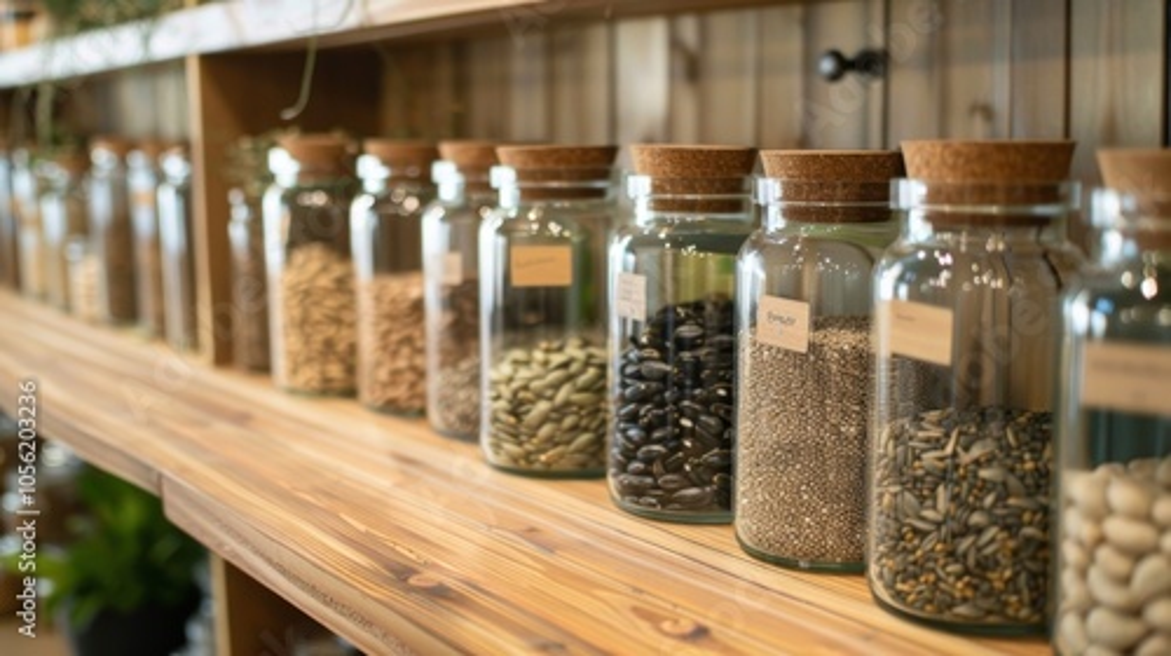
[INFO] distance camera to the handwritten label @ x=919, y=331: 86.4 cm.
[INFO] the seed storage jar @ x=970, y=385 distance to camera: 85.8 cm.
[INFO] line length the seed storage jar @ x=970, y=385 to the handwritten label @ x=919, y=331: 3.0 cm.
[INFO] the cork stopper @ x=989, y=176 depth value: 84.4 cm.
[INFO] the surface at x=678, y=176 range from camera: 101.3 cm.
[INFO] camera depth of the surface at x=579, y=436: 111.4 cm.
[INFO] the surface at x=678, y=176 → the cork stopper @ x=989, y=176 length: 20.7 cm.
